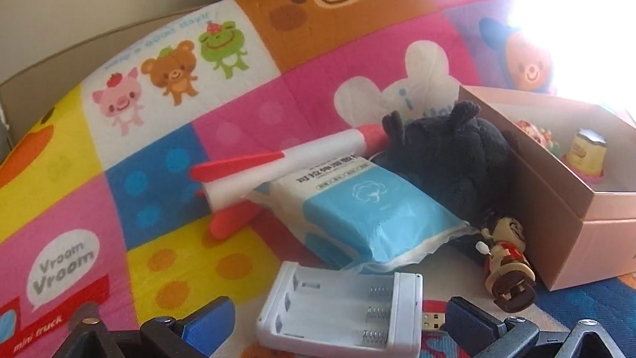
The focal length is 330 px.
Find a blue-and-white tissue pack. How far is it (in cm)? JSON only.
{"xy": [364, 210], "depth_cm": 17.0}
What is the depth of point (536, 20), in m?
0.33
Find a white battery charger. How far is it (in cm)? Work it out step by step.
Position in the image: (342, 316)
Opposite edges: (262, 306), (422, 322)
Apparent span = √((422 - 262)² + (322 - 306)²) = 161 px
True span ≈ 7.5 cm
Distance = focal length · true span / apparent span = 330 · 7.5 / 161 = 15.4 cm
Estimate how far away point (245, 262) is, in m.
0.20
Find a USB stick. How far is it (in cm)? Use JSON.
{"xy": [435, 319], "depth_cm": 16.3}
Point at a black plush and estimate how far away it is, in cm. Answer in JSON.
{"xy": [453, 152], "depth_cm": 18.7}
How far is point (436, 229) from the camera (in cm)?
17.8
